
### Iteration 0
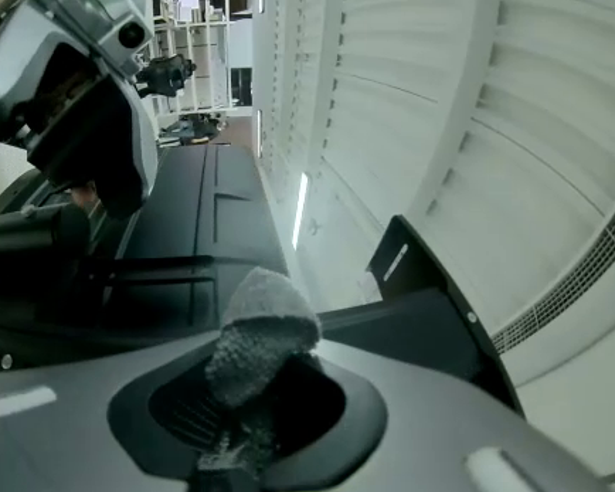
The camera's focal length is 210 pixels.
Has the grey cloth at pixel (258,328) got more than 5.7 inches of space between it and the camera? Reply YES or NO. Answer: NO.
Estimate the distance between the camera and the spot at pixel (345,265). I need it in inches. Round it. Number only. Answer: 104
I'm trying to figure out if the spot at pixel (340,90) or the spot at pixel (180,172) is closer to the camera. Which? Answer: spot at pixel (180,172)
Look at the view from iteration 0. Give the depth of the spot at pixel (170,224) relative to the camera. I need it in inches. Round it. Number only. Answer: 11
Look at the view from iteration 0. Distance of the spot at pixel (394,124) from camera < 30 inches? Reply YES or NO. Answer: NO.

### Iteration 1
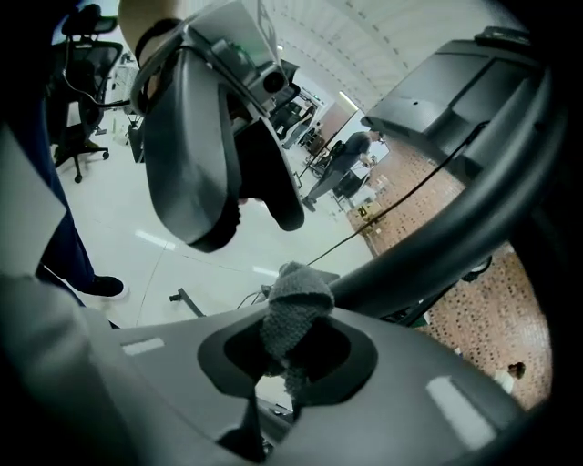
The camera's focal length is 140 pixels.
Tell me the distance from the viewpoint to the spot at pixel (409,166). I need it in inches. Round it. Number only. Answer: 100
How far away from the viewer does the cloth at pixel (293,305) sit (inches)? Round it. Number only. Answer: 3
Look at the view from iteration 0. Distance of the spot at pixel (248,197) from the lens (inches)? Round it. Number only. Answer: 16
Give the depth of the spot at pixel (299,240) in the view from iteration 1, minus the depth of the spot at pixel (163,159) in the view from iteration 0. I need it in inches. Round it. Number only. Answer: 45
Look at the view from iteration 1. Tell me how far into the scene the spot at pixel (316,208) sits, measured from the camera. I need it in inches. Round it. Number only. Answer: 96
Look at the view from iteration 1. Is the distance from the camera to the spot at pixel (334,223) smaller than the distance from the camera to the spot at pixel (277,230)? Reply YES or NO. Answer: NO.
